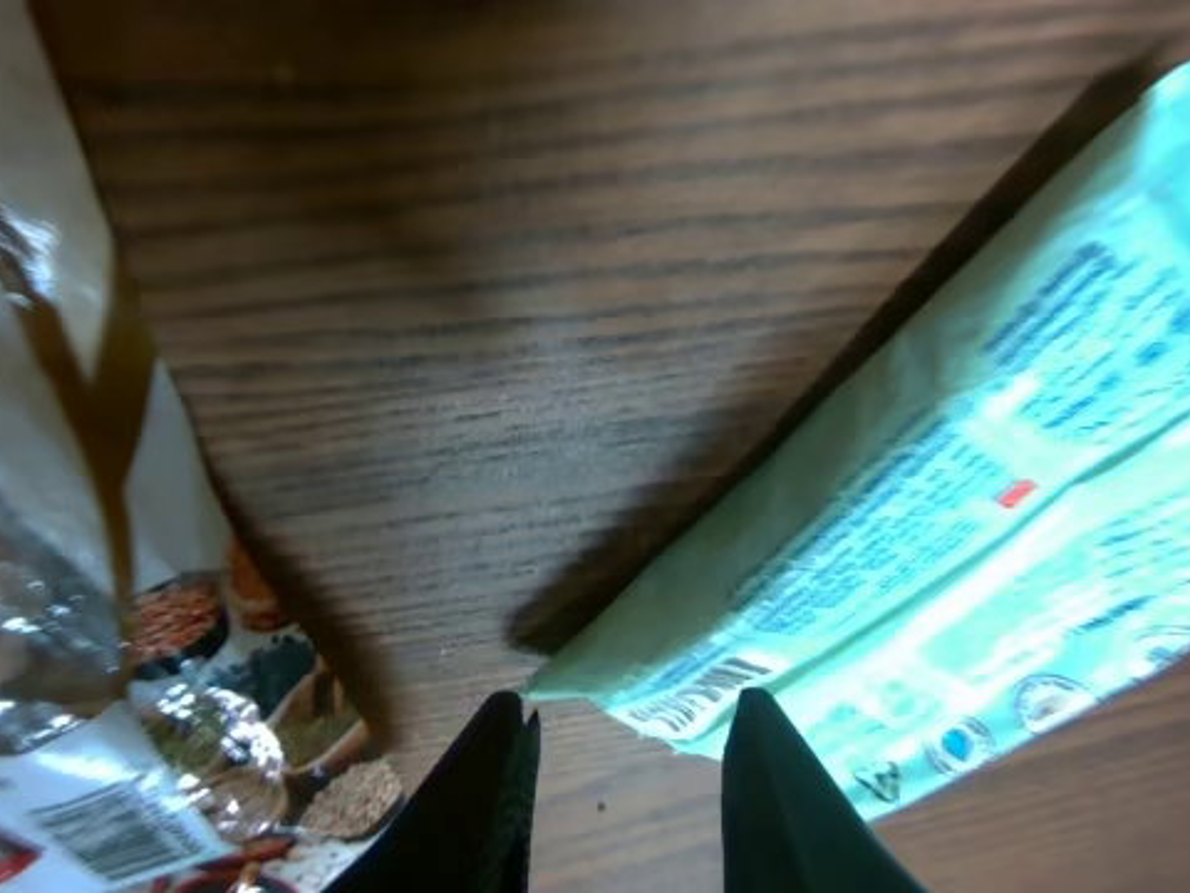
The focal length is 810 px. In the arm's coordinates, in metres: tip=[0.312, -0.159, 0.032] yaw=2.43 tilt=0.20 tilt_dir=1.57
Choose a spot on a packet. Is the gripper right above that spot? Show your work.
Packet: at (1109, 437)
Where the gripper would land: (582, 510)
Gap right in the picture ≈ 0.068 m
Gap up in the picture ≈ 0.024 m
Picture right, in the arm's axes = (cos(yaw), sin(yaw)) = (cos(2.43), sin(2.43)) = (-0.757, 0.653)
Picture up, in the arm's axes = (-sin(yaw), cos(yaw)) = (-0.653, -0.757)
Move = gap right · picture right + gap up · picture up = 0.068 · (-0.757, 0.653) + 0.024 · (-0.653, -0.757) = (-0.067, 0.026) m
Goal = tip + move = (0.312, -0.159) + (-0.067, 0.026) = (0.245, -0.133) m
Distance to move = √((-0.067)² + 0.026²) = 0.072 m
Lined up (within 0.02 m)? 0.072 ≥ 0.02, so no
